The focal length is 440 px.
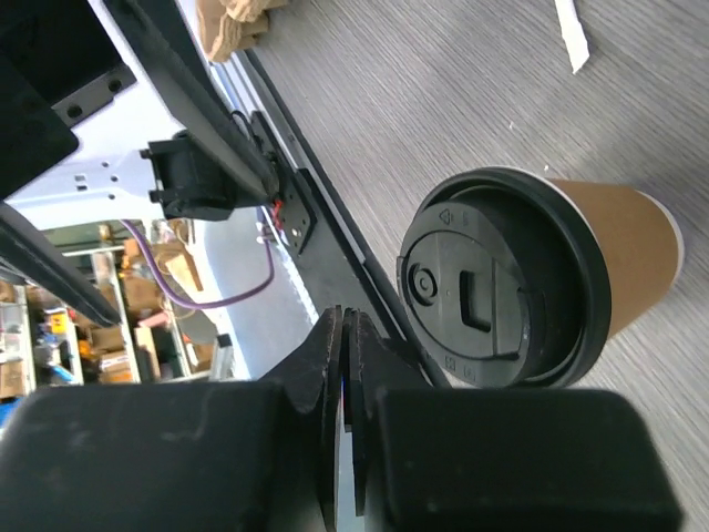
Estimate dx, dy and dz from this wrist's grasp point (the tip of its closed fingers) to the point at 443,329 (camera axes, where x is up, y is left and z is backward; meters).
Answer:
(-0.007, -0.037, -0.021)

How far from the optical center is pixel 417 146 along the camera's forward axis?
32.7 centimetres

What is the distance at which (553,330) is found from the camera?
13.4 centimetres

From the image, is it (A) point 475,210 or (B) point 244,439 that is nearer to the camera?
(B) point 244,439

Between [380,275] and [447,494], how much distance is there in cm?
38.3

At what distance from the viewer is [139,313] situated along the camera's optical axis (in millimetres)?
3656

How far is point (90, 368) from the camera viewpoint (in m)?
3.28

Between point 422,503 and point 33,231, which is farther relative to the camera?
point 33,231

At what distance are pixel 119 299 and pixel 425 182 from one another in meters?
3.92

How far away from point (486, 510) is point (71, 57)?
0.694 ft

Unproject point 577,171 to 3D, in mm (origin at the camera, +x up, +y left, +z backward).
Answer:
(49, -116, -225)

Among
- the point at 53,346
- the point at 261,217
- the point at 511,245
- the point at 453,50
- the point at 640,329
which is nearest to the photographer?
the point at 511,245

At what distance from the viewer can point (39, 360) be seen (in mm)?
3210

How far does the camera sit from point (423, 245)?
172 millimetres

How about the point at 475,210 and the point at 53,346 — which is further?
the point at 53,346

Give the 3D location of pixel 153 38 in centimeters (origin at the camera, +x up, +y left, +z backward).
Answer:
(7.3, 6.6, -13.9)

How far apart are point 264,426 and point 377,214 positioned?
0.35 meters

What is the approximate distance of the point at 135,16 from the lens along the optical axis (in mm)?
136

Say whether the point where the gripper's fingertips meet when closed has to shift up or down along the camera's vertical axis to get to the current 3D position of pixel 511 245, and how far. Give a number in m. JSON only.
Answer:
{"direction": "up", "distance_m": 0.024}

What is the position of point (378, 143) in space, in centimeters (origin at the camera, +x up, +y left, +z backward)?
(10.3, -1.9, -36.7)

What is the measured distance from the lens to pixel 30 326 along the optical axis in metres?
3.31

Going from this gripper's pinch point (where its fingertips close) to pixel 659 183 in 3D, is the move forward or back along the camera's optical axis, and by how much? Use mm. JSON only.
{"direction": "forward", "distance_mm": 45}

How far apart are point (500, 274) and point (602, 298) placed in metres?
0.03

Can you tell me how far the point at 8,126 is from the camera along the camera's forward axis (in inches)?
6.23

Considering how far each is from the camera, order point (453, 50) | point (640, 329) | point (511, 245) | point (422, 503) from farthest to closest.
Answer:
point (453, 50), point (640, 329), point (511, 245), point (422, 503)

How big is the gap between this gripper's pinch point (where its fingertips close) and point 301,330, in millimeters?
434

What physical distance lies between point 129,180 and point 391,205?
0.870 feet
